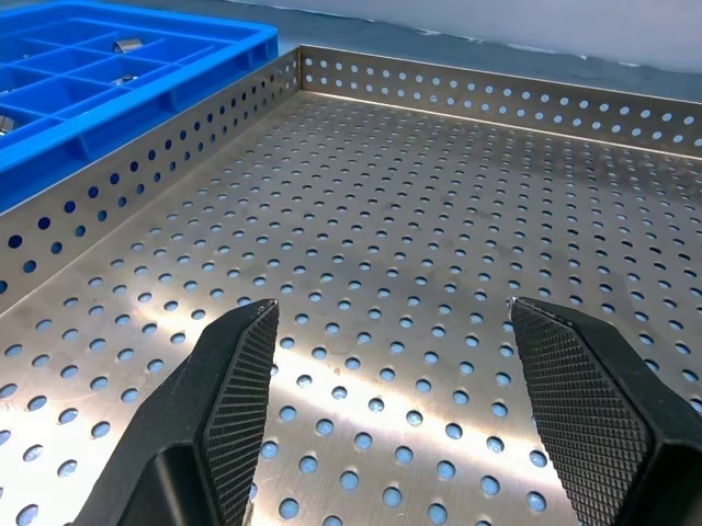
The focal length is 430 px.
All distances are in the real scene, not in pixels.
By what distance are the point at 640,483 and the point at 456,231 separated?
225 millimetres

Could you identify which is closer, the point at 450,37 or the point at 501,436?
the point at 501,436

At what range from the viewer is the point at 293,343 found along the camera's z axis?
0.207 meters

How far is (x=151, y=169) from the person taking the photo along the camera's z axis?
282 millimetres

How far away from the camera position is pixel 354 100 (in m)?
0.440

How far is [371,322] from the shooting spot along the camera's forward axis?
0.216m

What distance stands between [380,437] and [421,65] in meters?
0.348

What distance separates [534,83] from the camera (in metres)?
0.382

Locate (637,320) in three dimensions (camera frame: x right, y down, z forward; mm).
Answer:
(154, 31, 226)

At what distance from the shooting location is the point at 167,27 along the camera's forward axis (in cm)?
42.9

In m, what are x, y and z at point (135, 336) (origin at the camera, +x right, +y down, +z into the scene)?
(-0.098, 0.035, 0.203)

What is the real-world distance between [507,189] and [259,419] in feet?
0.944

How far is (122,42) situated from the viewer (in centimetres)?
42.4

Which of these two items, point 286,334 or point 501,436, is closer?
point 501,436

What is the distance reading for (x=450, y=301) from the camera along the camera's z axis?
0.230 meters

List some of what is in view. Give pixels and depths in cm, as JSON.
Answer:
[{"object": "steel tray", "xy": [461, 92], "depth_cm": 40.6}]

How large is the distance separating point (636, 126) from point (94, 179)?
0.424m
